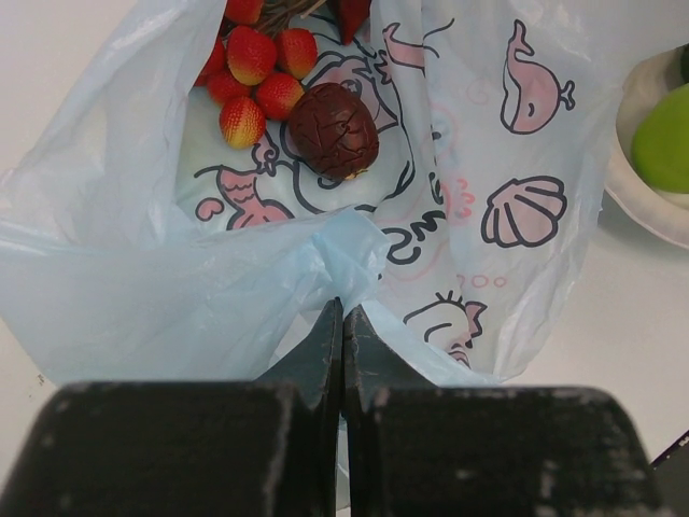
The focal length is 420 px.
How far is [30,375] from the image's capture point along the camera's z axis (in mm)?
323

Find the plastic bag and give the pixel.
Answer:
(162, 303)

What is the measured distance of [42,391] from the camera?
0.320m

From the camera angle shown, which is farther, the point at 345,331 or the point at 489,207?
the point at 489,207

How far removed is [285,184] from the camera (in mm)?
350

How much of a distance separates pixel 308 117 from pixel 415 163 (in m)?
0.091

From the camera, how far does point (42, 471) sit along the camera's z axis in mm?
31

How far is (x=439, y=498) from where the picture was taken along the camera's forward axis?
1.17 inches

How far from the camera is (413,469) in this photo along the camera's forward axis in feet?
0.102

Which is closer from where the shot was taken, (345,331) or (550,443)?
(550,443)

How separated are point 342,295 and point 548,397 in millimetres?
116

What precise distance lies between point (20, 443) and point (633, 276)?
19.23 inches

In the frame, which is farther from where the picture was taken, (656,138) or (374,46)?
(374,46)

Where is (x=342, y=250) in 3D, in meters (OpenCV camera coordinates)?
(-0.002, -0.004, 0.150)

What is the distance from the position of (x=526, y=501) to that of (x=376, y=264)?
116mm

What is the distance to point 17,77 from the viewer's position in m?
0.371

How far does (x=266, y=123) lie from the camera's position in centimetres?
36.1

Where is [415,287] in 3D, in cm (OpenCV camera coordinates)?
(4.9, 1.8, 31.0)
